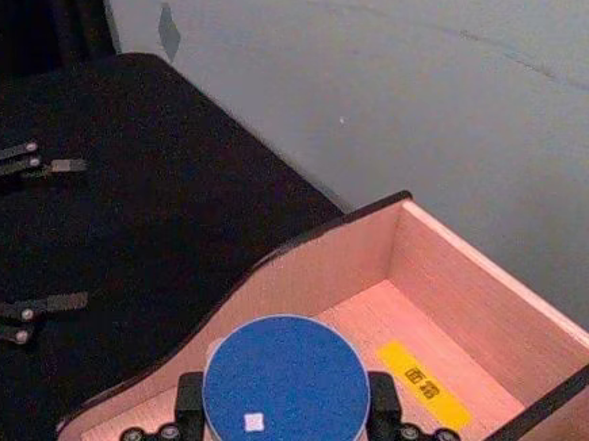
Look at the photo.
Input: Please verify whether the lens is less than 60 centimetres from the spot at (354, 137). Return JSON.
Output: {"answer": true}
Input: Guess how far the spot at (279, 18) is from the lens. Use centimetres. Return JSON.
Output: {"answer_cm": 45.4}
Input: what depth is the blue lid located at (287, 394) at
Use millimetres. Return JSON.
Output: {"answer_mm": 145}
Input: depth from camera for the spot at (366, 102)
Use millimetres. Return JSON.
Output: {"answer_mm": 403}
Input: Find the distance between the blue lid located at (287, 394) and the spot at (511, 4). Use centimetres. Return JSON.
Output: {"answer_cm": 23.6}
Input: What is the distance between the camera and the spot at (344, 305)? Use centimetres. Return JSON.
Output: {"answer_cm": 28.1}
